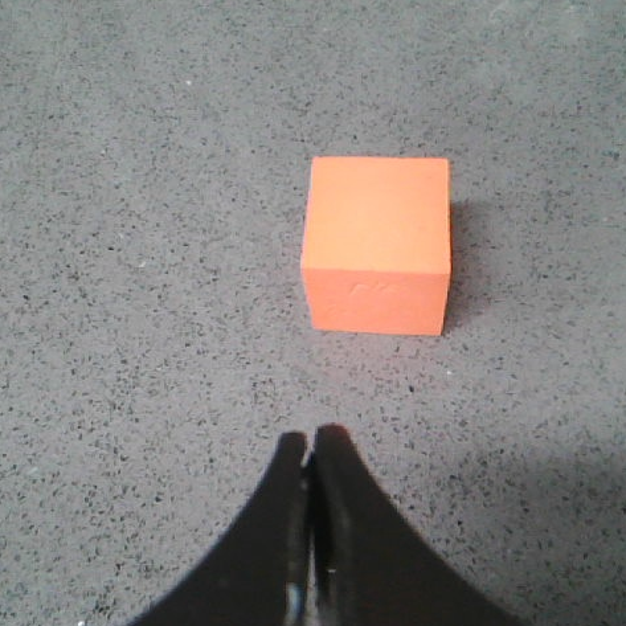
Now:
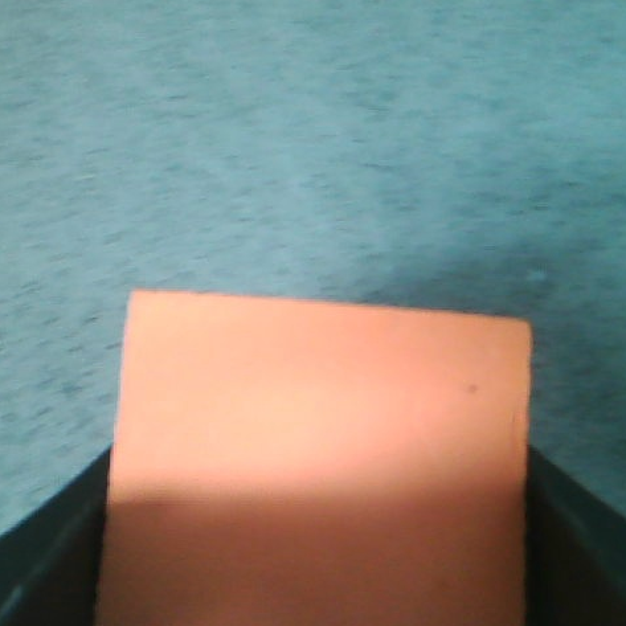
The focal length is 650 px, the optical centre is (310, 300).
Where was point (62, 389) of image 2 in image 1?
[62, 281]
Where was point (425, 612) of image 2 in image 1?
on the gripper
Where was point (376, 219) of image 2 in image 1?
[284, 171]
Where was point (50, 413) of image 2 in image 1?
[52, 296]
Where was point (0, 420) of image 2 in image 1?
[14, 303]
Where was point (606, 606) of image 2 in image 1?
on the gripper
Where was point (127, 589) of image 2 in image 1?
on the gripper
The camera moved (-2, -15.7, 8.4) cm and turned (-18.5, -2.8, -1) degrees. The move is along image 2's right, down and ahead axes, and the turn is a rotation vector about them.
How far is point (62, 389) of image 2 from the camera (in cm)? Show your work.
In image 1: (62, 281)
Lens distortion: small
With the camera's turn undone = (62, 281) rotated by (18.5, 2.8, 1) degrees = (85, 59)
Disparity in y = 59 - 389 = -330 px
Pixels from centre = 59 - 300 = -241 px
Depth = (focal length * move down - pixels from centre * move ahead) / disparity = (650 * (-15.7) - (-241) * 8.4) / (-330) = (-10205 - (-2024.4)) / (-330) = -8180.6 / (-330) = 24.8 cm
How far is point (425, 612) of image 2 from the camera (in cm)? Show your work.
In image 1: it moves with the camera, so can't triangulate
Estimated depth ≈ 8.9 cm
